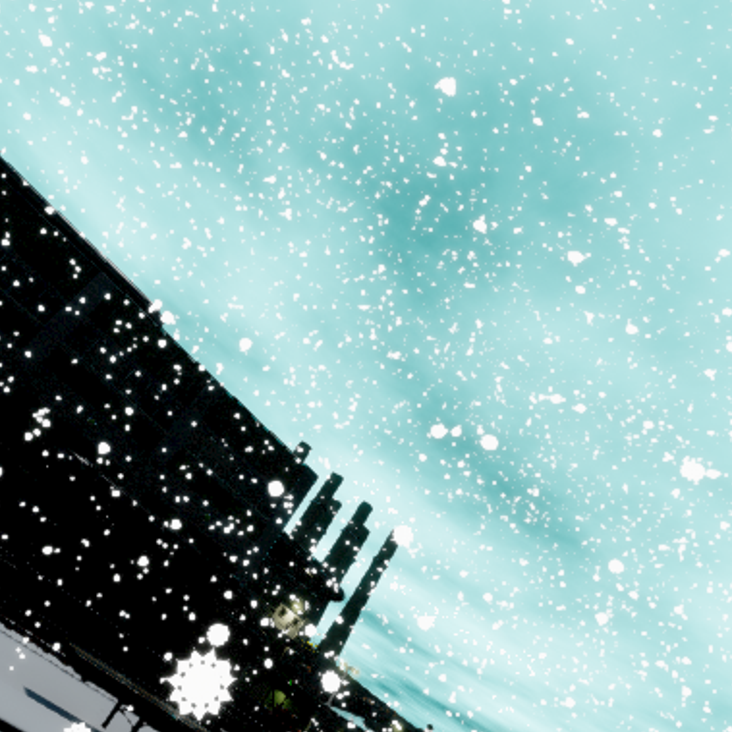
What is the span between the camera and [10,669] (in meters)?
15.4

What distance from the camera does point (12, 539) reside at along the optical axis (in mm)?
27213

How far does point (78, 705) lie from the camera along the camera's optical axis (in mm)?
17227

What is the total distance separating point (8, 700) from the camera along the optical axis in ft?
37.8

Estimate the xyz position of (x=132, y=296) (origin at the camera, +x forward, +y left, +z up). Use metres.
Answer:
(32.95, 12.85, 3.58)

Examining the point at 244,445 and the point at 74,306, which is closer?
the point at 74,306

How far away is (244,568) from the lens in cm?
3355

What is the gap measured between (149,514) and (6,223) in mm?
15671

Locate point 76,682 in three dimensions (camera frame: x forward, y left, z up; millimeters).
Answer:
(19077, 9862, -10758)

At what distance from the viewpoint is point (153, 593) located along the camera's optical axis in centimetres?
3076

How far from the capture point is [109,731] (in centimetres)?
1732

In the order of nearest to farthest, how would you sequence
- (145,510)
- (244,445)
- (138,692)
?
(138,692) → (145,510) → (244,445)

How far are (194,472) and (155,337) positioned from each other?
25.0ft

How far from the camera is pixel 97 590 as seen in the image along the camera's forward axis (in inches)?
958

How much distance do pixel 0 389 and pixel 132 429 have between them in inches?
254

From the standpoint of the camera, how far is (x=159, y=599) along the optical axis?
2856cm

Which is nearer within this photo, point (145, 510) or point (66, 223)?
point (145, 510)

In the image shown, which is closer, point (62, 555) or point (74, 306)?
point (62, 555)

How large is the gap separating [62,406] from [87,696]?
49.2 ft

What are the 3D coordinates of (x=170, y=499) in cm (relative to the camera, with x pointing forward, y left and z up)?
(3182, 1065, -730)

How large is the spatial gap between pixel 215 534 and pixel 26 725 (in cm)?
2255

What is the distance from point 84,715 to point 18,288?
67.1ft

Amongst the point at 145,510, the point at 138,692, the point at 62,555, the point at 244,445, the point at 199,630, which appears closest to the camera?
the point at 138,692
